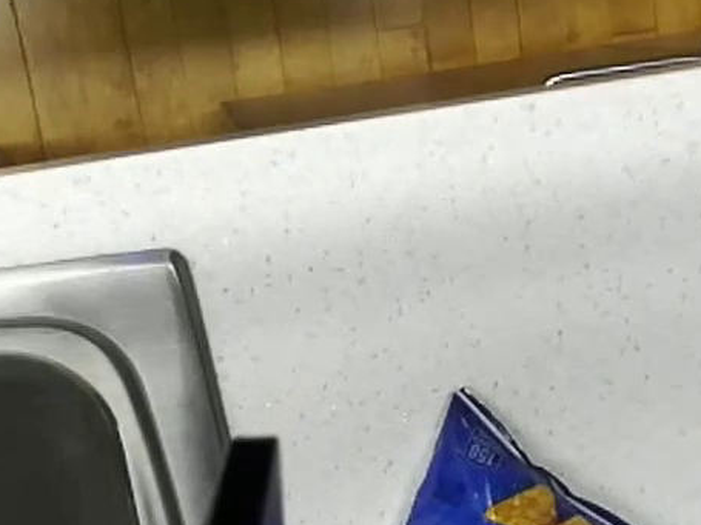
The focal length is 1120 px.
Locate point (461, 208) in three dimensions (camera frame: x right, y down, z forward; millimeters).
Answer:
(52, -25, 527)

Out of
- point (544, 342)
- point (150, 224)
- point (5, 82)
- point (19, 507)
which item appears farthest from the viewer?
point (5, 82)

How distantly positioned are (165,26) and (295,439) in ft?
2.966

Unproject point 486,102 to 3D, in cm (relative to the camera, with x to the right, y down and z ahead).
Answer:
(6.2, -7.3, 52.1)

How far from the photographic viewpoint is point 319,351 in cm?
53.0

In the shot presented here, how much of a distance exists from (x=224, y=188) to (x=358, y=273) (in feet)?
0.240

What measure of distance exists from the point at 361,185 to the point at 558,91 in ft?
0.331

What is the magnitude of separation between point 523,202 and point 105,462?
295 mm

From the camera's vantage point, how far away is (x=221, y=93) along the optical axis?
4.489 ft

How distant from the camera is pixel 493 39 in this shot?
1.399 metres

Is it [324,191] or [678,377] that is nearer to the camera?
[324,191]

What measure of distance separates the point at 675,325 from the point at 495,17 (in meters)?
0.903

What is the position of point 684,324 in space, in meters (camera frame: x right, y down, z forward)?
(0.166, 0.031, 0.554)

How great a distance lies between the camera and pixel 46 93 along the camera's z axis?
4.401 feet

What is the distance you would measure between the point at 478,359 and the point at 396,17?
0.903 meters

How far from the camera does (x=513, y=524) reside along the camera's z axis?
0.500 m

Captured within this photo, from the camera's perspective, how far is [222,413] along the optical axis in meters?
0.527

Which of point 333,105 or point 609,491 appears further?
point 333,105

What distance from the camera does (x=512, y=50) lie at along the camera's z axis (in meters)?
1.405

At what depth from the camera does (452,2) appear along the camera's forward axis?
138.4 cm

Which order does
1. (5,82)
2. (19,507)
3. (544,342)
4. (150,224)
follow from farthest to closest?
(5,82)
(19,507)
(544,342)
(150,224)

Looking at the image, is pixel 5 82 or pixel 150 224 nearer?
pixel 150 224

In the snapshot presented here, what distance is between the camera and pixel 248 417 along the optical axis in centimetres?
53.1
